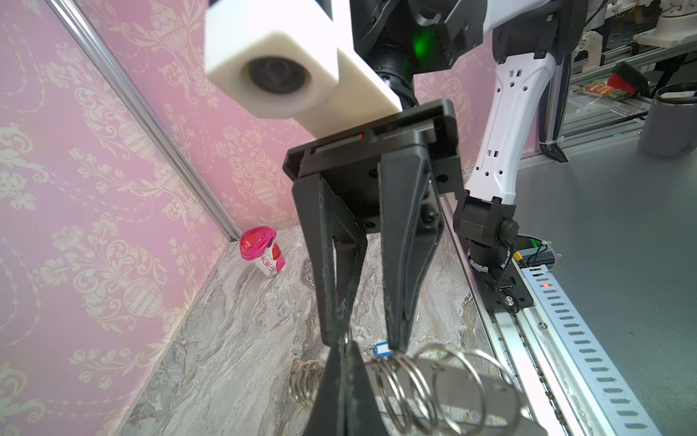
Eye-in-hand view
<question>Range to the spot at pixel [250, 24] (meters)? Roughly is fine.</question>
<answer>0.07 meters.</answer>
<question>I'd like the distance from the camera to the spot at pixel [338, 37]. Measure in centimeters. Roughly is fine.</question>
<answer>9 centimeters from the camera.</answer>
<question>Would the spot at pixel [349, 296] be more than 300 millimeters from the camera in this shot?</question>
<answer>No</answer>
